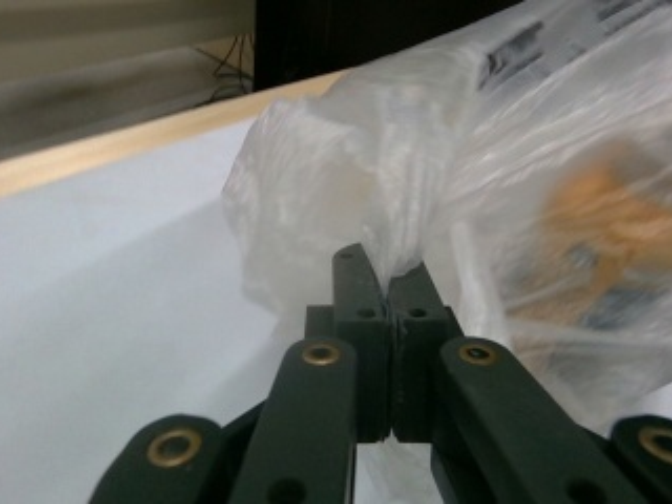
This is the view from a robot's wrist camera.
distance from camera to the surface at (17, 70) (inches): 49.5
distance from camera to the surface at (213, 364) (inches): 9.3
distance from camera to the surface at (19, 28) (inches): 47.8
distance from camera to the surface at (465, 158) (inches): 5.4
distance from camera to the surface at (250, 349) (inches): 9.7
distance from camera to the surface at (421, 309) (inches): 3.3
